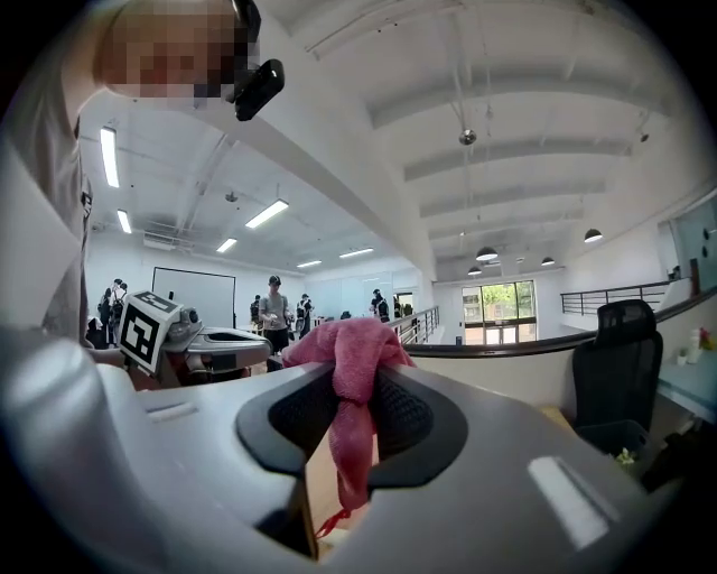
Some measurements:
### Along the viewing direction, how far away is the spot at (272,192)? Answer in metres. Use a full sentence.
Relative to the camera, the spot at (272,192) sits at a depth of 3.1 m.

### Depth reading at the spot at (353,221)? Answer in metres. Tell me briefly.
The depth of the spot at (353,221) is 4.6 m.

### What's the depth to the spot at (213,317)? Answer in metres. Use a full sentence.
Looking through the camera, the spot at (213,317) is about 2.0 m away.

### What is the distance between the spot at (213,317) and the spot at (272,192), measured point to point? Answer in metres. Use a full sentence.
A straight line from the spot at (213,317) to the spot at (272,192) would be 2.7 m long.

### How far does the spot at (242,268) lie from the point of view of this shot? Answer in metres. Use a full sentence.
The z-distance from the camera to the spot at (242,268) is 5.4 m.

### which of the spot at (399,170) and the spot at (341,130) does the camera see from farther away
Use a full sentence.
Measured from the camera, the farther of the spot at (399,170) and the spot at (341,130) is the spot at (399,170).

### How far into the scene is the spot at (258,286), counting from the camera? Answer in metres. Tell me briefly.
The spot at (258,286) sits 5.7 m from the camera.

